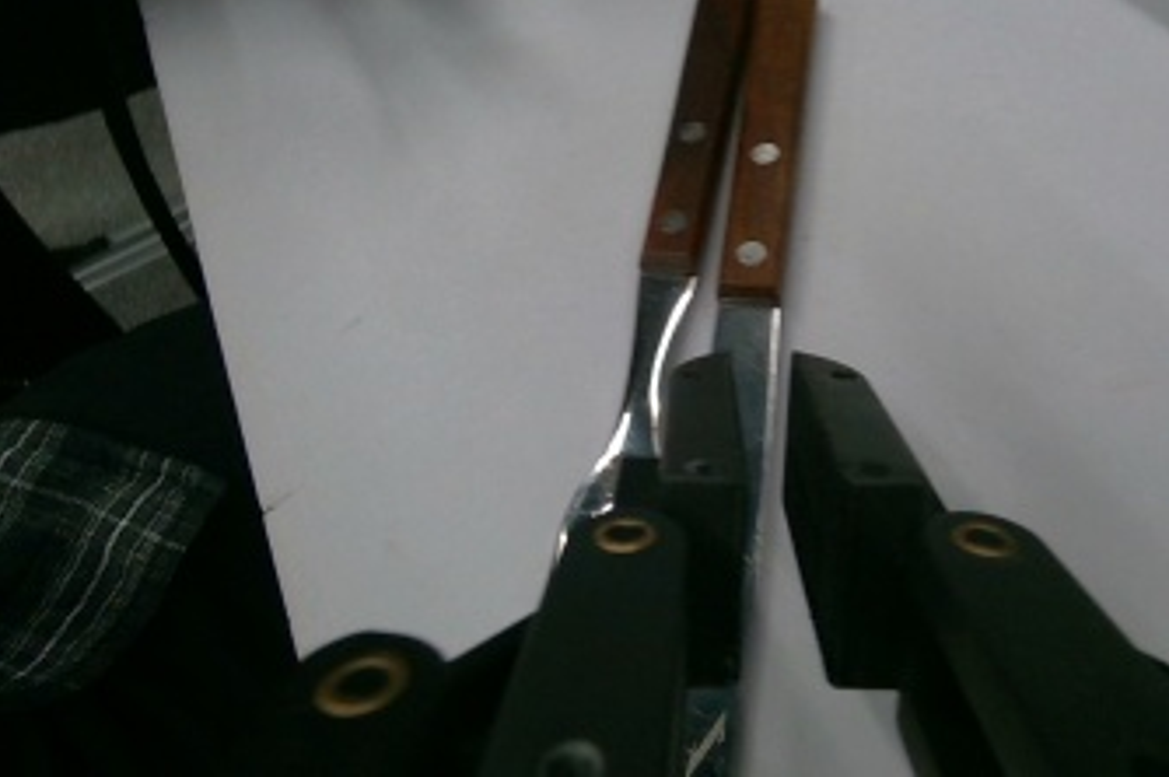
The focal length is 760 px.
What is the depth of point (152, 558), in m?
0.239
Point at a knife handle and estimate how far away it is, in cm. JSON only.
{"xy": [684, 201], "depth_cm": 16.7}
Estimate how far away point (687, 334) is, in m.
0.160
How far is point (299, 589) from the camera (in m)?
0.148
